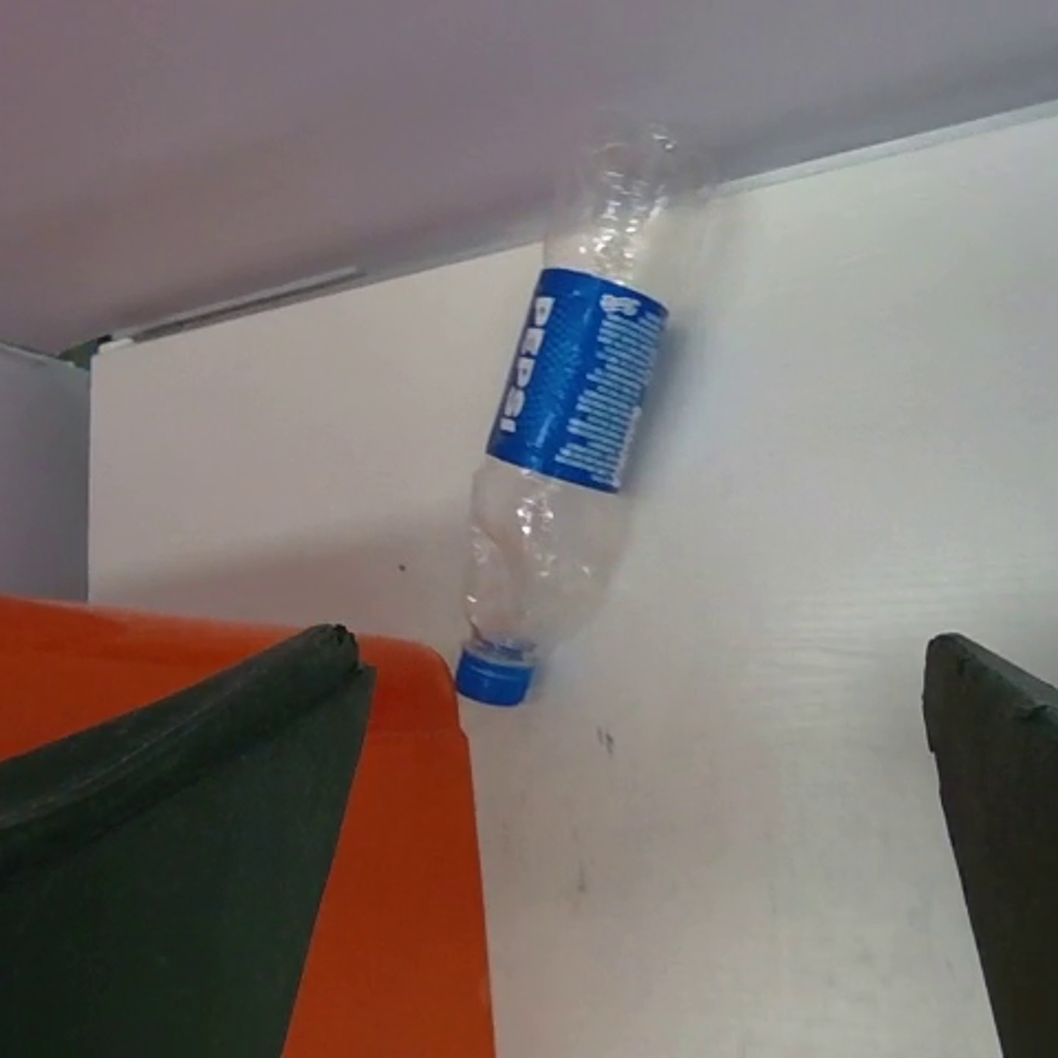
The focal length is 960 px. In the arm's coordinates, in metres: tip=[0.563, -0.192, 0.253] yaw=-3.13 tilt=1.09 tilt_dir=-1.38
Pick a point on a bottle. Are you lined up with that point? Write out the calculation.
Bottle: at (549, 516)
Going straight down, the gripper lands at: (863, 685)
Gap right in the picture ≈ -0.112 m
Gap up in the picture ≈ 0.064 m
Picture right, in the arm's axes = (cos(yaw), sin(yaw)) = (cos(-3.13), sin(-3.13)) = (-1.000, -0.012)
Picture up, in the arm's axes = (-sin(yaw), cos(yaw)) = (0.012, -1.000)
Move = gap right × picture right + gap up × picture up = -0.112 × (-1.000, -0.012) + 0.064 × (0.012, -1.000) = (0.113, -0.063) m
Target = tip + move = (0.563, -0.192) + (0.113, -0.063) = (0.676, -0.255) m
Length of the move = √(0.113² + (-0.063)²) = 0.129 m
Lined up (within 0.02 m)? 0.129 ≥ 0.02, so no
